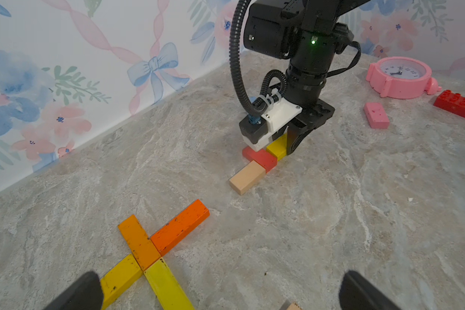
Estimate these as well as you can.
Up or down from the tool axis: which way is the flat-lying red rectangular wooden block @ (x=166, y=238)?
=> down
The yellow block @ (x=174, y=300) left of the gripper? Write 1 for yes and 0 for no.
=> 1
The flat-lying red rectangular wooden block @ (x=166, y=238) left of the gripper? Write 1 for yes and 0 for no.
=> 1
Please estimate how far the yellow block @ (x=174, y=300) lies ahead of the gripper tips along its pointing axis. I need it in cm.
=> 12.4 cm
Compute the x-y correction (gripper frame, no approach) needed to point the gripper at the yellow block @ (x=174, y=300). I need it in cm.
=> left 5.9 cm, down 21.1 cm
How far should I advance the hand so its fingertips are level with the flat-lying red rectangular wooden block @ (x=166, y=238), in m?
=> 0.197 m
